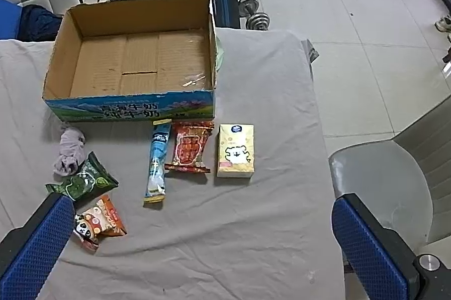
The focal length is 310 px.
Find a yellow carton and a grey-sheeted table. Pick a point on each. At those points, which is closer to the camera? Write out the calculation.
Yellow carton: pixel (236, 151), depth: about 57.9 cm
Grey-sheeted table: pixel (231, 243), depth: about 51.7 cm
Depths: 51.7 < 57.9
Closer to the camera: grey-sheeted table
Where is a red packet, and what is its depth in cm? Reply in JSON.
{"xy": [190, 148], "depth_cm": 59.6}
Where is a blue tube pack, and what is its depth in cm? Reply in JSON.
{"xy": [158, 163], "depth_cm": 58.1}
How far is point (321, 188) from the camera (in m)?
0.56
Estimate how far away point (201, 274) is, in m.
0.49
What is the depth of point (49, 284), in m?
0.47
